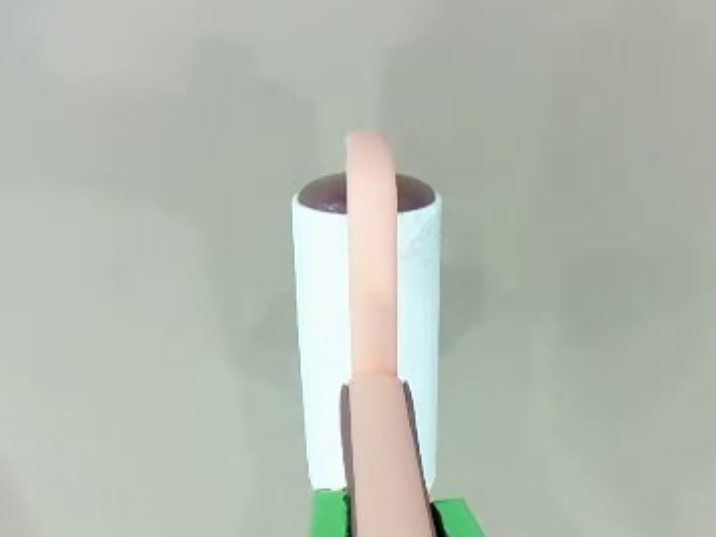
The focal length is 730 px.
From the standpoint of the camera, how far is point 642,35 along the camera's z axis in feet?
0.928

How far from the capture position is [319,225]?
0.626ft

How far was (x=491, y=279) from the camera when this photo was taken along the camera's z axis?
0.313m

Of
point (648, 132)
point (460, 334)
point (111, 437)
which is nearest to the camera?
point (648, 132)

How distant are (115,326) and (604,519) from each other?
10.05 inches

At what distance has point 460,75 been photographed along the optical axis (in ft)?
0.971

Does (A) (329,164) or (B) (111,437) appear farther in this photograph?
(B) (111,437)

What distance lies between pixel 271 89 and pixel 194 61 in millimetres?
37

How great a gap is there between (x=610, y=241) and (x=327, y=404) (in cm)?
15.9

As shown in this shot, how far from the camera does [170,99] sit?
311mm

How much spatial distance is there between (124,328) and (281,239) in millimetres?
89

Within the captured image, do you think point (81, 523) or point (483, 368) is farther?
point (81, 523)

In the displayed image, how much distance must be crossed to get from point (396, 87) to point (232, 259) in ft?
0.338

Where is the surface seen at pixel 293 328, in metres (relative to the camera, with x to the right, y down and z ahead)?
(-0.029, 0.026, 0.328)

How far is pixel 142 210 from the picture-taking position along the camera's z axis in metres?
0.324

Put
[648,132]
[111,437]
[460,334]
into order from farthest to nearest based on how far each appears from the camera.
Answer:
[111,437] → [460,334] → [648,132]

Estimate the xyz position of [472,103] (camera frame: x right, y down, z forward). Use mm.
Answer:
(47, -69, 298)

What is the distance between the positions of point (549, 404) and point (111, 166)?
22.7 cm

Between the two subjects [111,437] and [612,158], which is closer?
[612,158]

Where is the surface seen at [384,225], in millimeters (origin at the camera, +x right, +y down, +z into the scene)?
(6, -10, 175)

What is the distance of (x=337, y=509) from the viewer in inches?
5.27

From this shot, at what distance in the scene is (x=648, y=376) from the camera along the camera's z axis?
0.314 meters

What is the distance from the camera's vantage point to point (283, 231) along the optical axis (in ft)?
1.046
